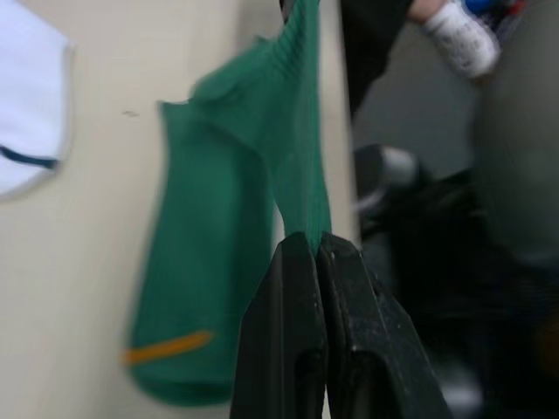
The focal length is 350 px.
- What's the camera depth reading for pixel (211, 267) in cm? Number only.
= 19.6
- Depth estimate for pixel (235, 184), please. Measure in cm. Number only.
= 21.5
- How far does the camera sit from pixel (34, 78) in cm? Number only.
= 25.0
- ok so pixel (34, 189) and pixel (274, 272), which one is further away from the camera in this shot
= pixel (34, 189)
